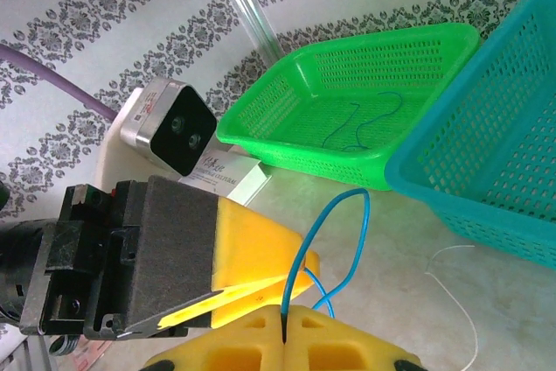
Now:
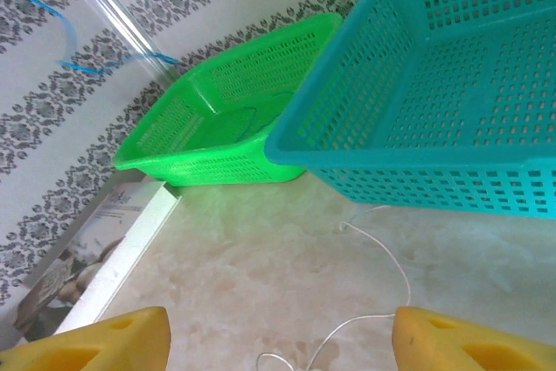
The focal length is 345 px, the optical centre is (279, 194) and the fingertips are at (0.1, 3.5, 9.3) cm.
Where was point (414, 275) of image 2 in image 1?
[507, 324]
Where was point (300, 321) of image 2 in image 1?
[382, 334]
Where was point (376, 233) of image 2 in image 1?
[472, 270]
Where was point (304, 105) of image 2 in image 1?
[430, 133]
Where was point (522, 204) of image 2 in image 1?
out of view
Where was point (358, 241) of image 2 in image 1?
[452, 273]
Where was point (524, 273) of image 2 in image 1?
out of view
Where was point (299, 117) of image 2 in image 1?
[422, 145]
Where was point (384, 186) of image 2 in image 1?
[489, 236]
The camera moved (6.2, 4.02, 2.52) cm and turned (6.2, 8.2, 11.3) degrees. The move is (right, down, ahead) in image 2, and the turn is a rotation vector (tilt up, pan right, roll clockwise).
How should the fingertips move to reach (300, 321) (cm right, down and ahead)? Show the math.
Same point in image 1: (382, 334)
Lens distortion: small
With the camera's turn undone = (382, 334) rotated by (-6.2, -8.2, -11.3) degrees = (363, 354)
Shift in x = 363 - 300 = 63 px
Pixels from centre = 363 - 279 = 84 px
Depth = (focal length * move right - pixels from centre * move ahead) / shift = (345 * 6.2 - 84 * 2.52) / 63 = (2139 - 211.68) / 63 = 1927.32 / 63 = 30.6 cm
Right of the camera = (x - centre x) * depth / focal length = (300 - 279) * 30.6 / 345 = 1.9 cm
Down from the camera = (y - centre y) * depth / focal length = (321 - 194) * 30.6 / 345 = 11.3 cm
From the fingertips = (right, down, depth) - fingertips = (1.9, 11.3, 30.6) - (0.1, 3.5, 9.3) = (1.8, 7.8, 21.3) cm
If I closed now, would that point be between the fingertips? no
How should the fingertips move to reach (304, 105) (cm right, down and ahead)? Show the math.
Same point in image 1: (430, 133)
Lens distortion: small
With the camera's turn undone = (430, 133) rotated by (-6.2, -8.2, -11.3) degrees = (362, 151)
Shift in x = 362 - 304 = 58 px
Pixels from centre = 362 - 279 = 83 px
Depth = (focal length * move right - pixels from centre * move ahead) / shift = (345 * 6.2 - 83 * 2.52) / 58 = (2139 - 209.16) / 58 = 1929.84 / 58 = 33.3 cm
Right of the camera = (x - centre x) * depth / focal length = (304 - 279) * 33.3 / 345 = 2.4 cm
Down from the camera = (y - centre y) * depth / focal length = (105 - 194) * 33.3 / 345 = -8.6 cm
From the fingertips = (right, down, depth) - fingertips = (2.4, -8.6, 33.3) - (0.1, 3.5, 9.3) = (2.3, -12.1, 24.0) cm
If I closed now, would that point be between the fingertips? no
